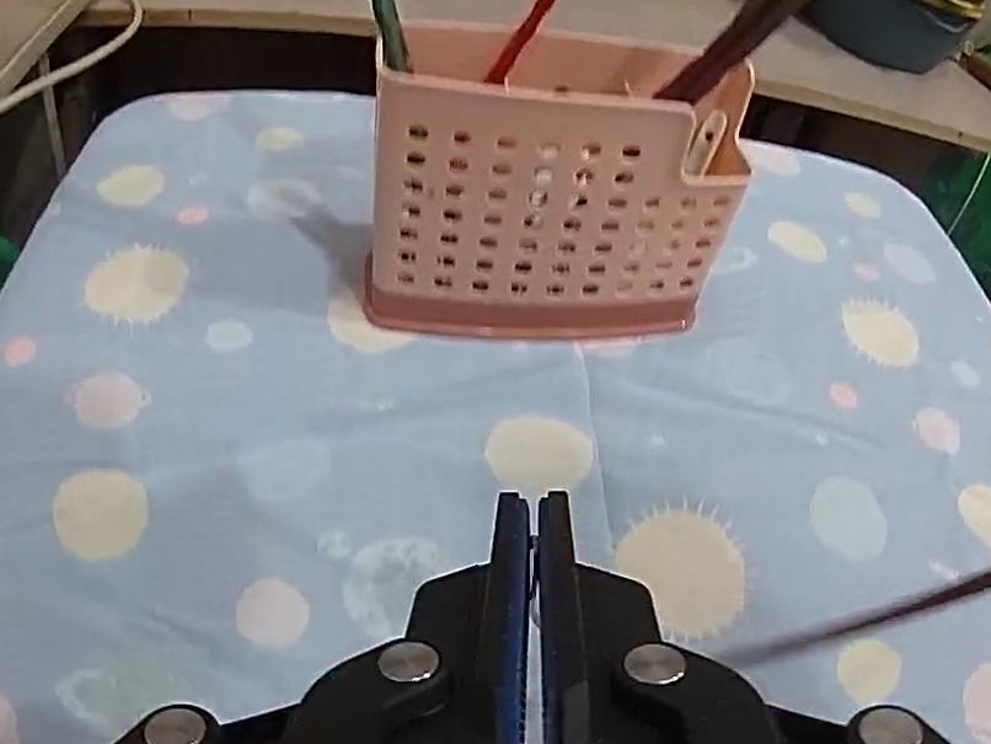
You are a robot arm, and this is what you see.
Compared to the pink basket at x=534, y=208, does the blue dotted cloth at x=199, y=486 lie to the left or the right in this wrist-camera image?
=> left
is the pink basket at x=534, y=208 less than 3.9 inches across
Answer yes or no.
=> no
Relative to the pink basket at x=534, y=208, is the blue dotted cloth at x=199, y=486 up or down in the image?
=> down
